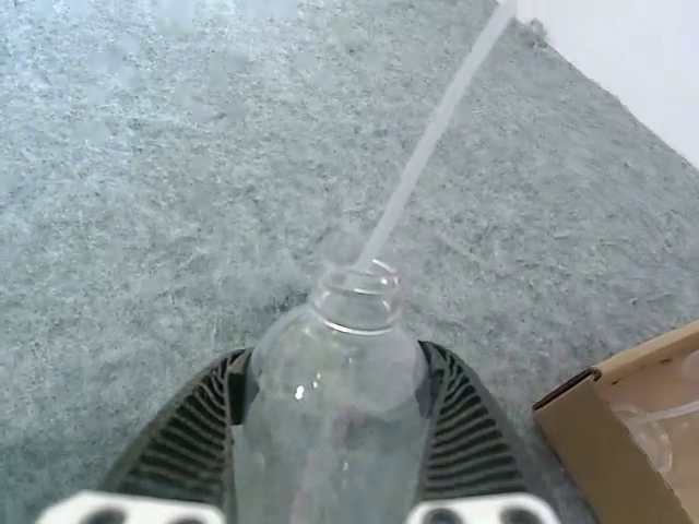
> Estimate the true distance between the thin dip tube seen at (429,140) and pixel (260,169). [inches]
Somewhere around 4.2in.
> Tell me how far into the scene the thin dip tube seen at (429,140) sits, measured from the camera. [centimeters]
30.9cm.
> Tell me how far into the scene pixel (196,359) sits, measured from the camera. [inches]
Looks like 8.3in.
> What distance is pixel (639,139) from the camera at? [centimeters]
It's roughly 37.1cm from the lens.
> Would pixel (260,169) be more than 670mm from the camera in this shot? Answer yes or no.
No.
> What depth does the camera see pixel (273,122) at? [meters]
The depth is 0.298m.
